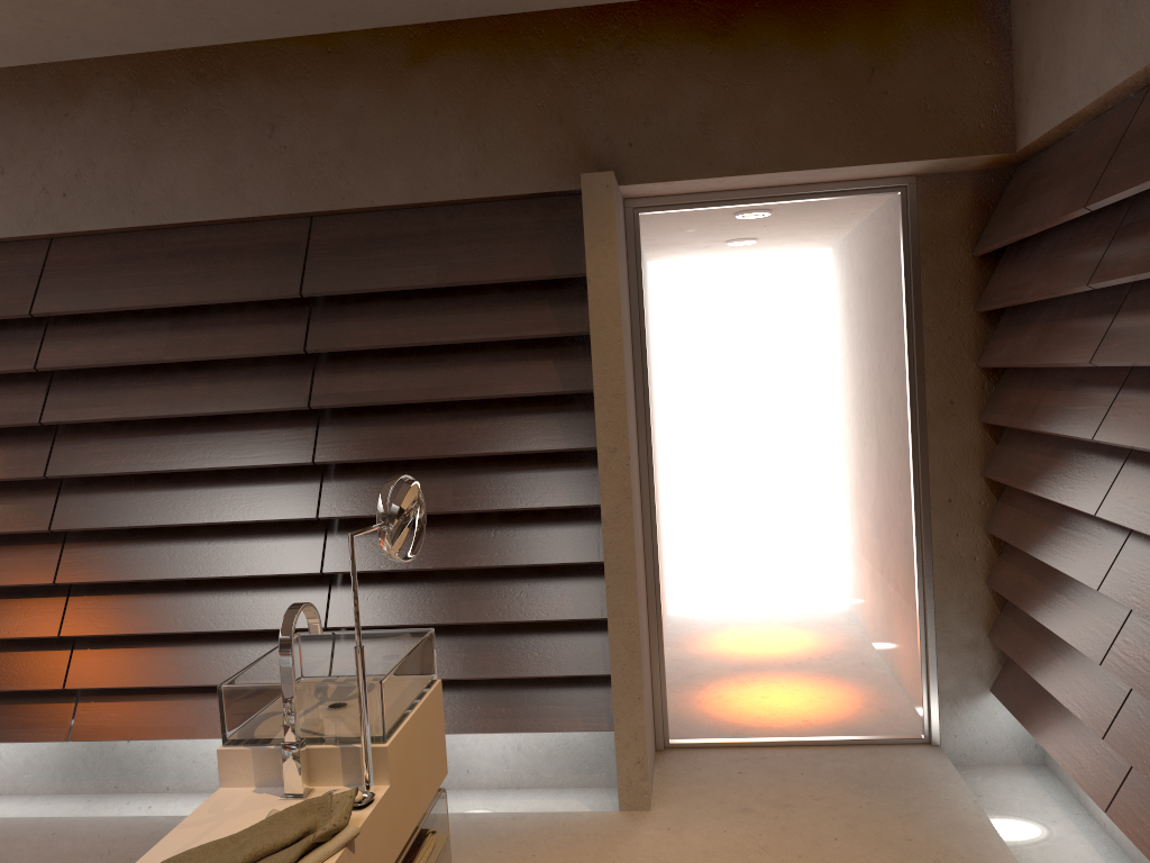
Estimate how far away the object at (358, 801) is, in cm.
187.2
